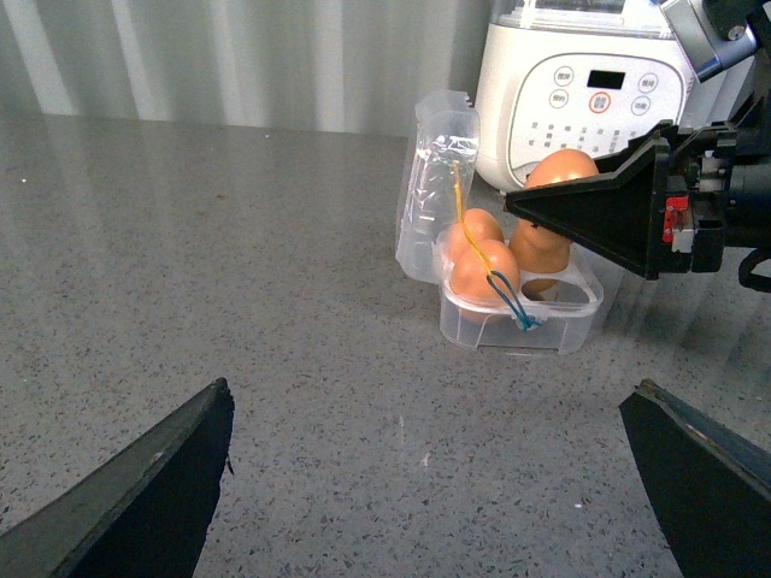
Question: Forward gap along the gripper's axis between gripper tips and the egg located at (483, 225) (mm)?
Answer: 216

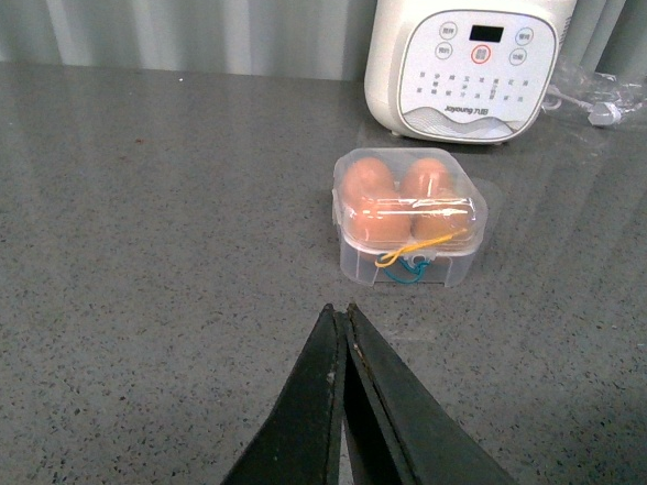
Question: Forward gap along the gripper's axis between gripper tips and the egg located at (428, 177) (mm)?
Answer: 227

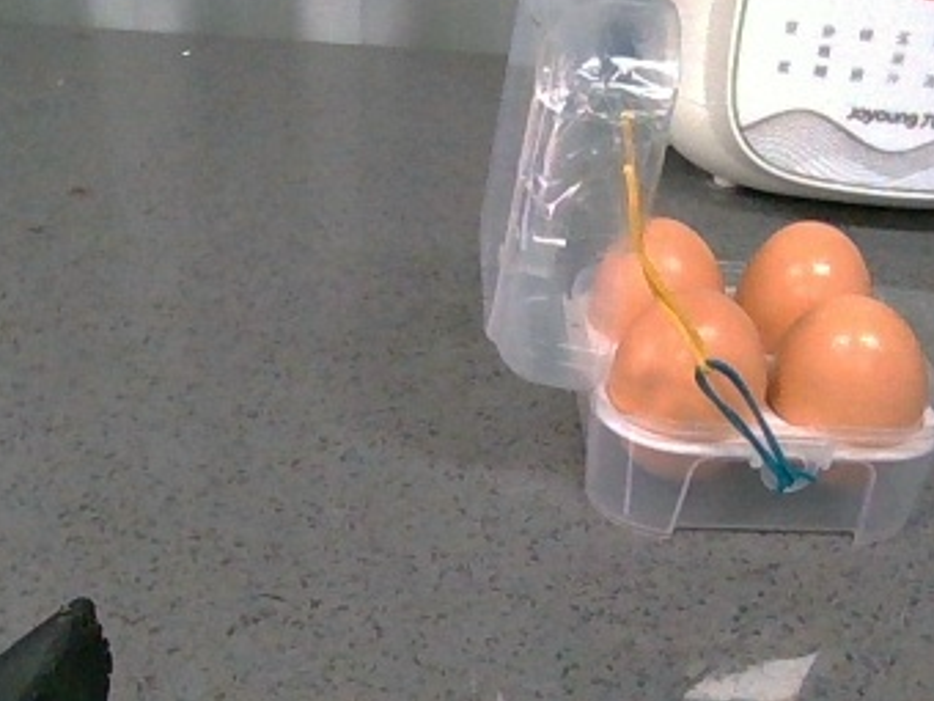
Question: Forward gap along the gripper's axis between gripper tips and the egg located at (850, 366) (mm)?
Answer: 176

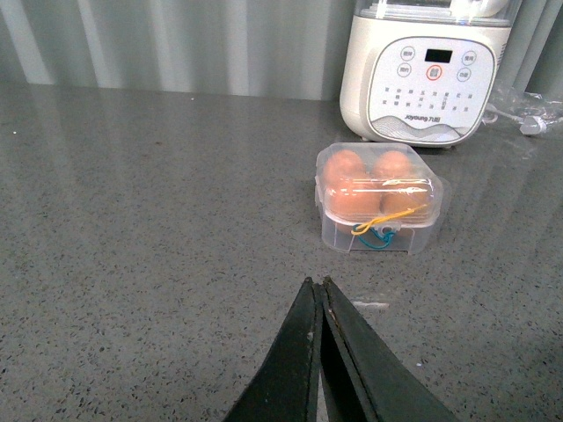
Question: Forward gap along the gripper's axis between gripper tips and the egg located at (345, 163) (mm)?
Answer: 221

